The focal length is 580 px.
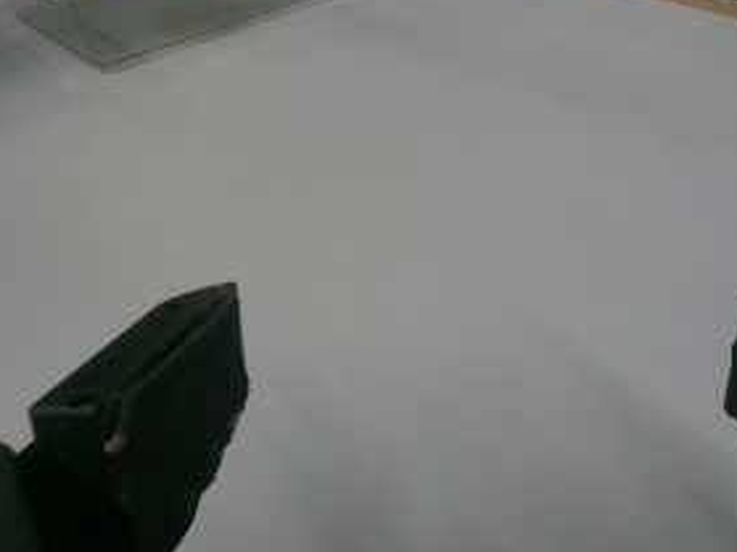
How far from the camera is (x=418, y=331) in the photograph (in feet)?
0.62

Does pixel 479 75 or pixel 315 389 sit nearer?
pixel 315 389

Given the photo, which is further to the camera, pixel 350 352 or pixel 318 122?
pixel 318 122

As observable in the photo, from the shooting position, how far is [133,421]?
0.07 metres

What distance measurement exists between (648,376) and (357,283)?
0.10 meters

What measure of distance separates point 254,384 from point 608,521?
0.358 ft

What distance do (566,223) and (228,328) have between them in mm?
168

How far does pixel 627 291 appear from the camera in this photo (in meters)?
0.19

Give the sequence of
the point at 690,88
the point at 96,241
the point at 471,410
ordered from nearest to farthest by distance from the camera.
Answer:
the point at 471,410 → the point at 96,241 → the point at 690,88

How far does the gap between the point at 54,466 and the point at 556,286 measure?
6.55 inches

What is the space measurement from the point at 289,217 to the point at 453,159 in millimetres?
79

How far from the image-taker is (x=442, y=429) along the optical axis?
16.3 centimetres

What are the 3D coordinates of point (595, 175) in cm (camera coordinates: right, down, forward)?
(9.9, -4.4, 24.1)

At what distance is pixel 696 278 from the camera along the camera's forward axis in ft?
0.63

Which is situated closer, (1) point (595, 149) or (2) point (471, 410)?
(2) point (471, 410)

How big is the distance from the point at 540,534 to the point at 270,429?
8.0 cm

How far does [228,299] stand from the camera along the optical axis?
3.60 inches

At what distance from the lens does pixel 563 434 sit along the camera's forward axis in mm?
156

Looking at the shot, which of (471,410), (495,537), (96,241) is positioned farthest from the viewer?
(96,241)

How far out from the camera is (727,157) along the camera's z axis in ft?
0.79

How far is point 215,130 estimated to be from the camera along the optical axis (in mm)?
303

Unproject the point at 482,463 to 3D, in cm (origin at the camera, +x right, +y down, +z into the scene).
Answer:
(3.1, 5.1, 15.4)

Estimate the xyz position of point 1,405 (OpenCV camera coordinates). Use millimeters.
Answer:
(-114, 40, 190)
